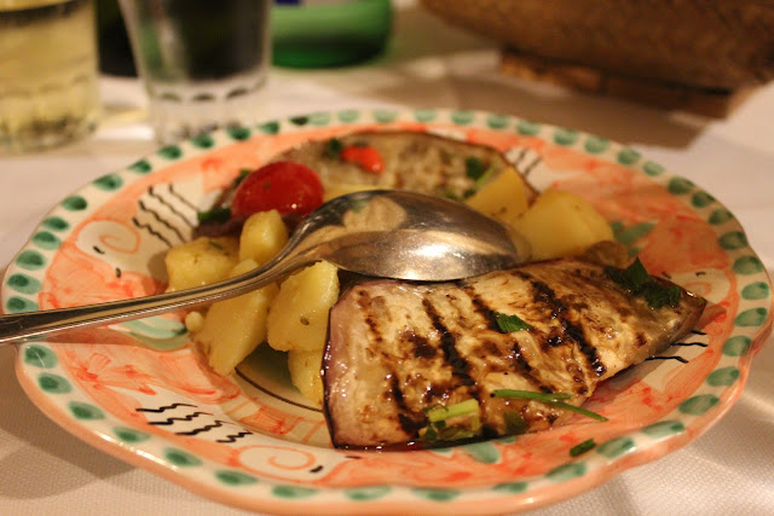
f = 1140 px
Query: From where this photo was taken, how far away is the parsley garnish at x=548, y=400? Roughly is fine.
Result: Estimated at 12 inches.
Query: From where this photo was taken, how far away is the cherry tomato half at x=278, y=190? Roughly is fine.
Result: Estimated at 15 inches.
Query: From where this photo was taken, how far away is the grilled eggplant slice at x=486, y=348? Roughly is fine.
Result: Estimated at 13 inches.
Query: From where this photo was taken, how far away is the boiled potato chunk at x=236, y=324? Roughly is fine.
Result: Estimated at 14 inches.
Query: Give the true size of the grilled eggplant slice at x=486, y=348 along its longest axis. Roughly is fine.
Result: About 4 inches, I think.
